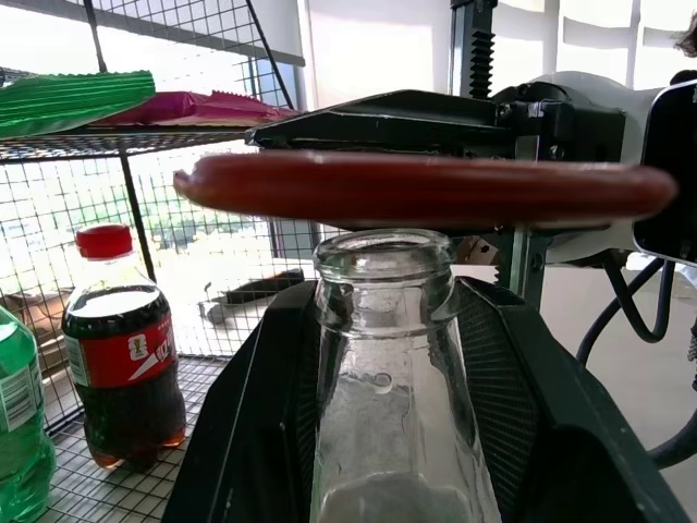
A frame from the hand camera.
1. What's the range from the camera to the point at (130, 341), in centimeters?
25.2 cm
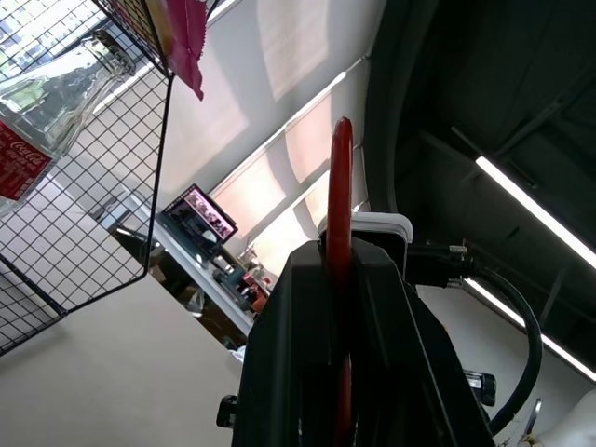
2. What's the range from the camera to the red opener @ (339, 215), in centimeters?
7.7 cm
